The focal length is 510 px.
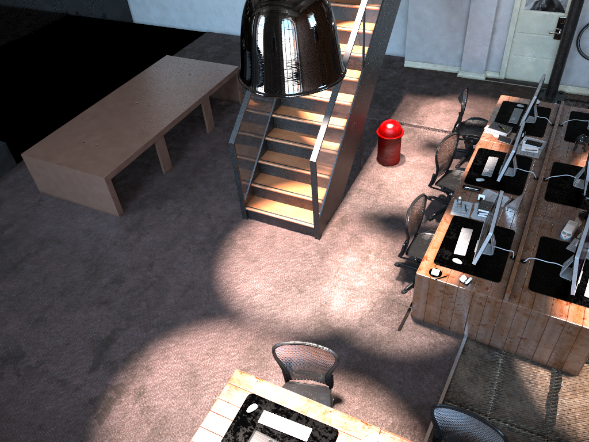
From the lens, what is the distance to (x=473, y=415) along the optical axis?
380 cm

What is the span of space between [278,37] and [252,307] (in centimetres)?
460

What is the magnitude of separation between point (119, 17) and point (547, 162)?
1110cm

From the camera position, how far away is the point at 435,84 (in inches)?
387

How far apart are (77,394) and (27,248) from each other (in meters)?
2.71

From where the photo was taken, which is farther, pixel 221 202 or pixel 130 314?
pixel 221 202

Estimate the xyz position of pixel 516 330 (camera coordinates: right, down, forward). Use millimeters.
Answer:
(2236, 1096, 5131)

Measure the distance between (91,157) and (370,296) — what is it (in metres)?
4.48

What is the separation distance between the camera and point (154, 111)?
832 centimetres

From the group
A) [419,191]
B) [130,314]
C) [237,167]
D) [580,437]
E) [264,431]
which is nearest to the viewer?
[264,431]

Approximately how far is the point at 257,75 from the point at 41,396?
4906 mm

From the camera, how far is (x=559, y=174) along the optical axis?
6368 mm

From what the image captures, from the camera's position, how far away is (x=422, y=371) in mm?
5282

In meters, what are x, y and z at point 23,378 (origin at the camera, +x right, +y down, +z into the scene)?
(-2.96, 1.72, 5.56)

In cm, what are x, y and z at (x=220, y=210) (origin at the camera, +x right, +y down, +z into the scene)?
(-108, -16, 746)

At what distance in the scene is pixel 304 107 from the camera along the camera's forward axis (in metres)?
7.24

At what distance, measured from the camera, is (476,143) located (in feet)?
25.4

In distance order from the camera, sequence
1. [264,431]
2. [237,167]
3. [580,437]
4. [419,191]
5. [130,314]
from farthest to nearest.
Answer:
[419,191] → [237,167] → [130,314] → [580,437] → [264,431]

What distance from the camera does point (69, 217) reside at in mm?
7601

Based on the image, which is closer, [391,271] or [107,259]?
[391,271]

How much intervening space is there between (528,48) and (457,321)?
6.22m

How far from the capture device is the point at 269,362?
5492 mm

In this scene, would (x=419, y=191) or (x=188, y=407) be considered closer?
(x=188, y=407)
